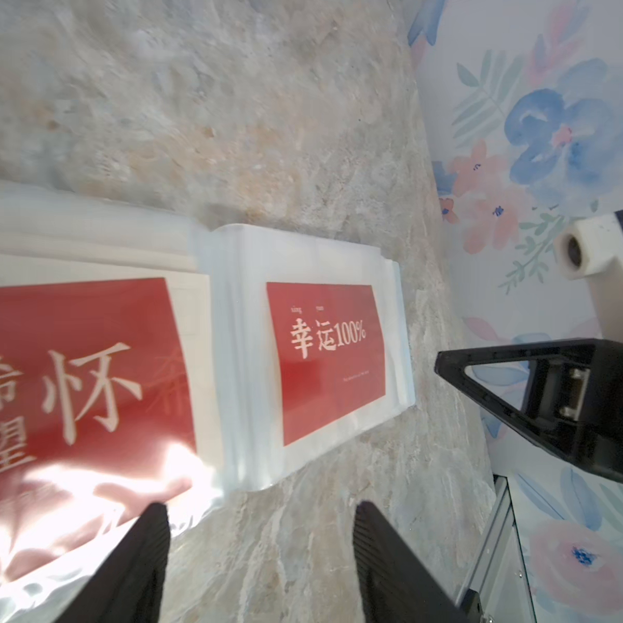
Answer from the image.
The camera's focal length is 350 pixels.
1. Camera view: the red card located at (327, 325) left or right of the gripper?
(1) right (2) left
1
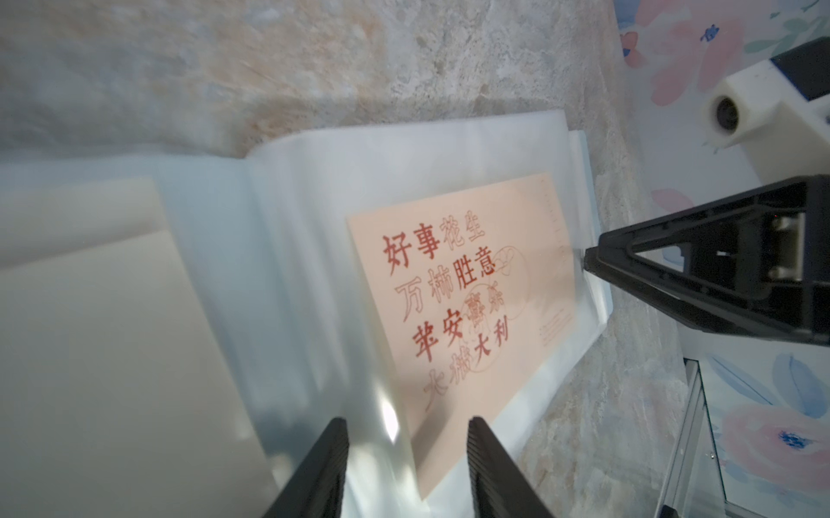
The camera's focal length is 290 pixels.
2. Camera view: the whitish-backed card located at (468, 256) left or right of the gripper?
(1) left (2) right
2
